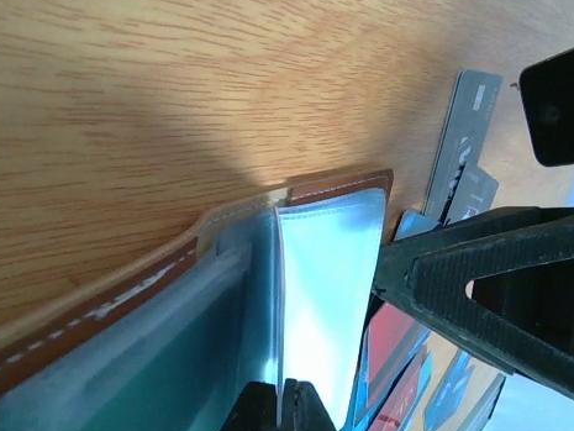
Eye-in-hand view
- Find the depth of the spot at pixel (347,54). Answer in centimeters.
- 12.9 centimeters
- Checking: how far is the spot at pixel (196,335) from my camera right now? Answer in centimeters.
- 10.3 centimeters
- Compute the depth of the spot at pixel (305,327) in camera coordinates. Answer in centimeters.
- 13.8 centimeters
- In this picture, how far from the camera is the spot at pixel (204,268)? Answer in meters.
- 0.106 meters
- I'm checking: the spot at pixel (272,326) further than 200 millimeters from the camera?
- No
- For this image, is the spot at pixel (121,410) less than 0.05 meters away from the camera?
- No
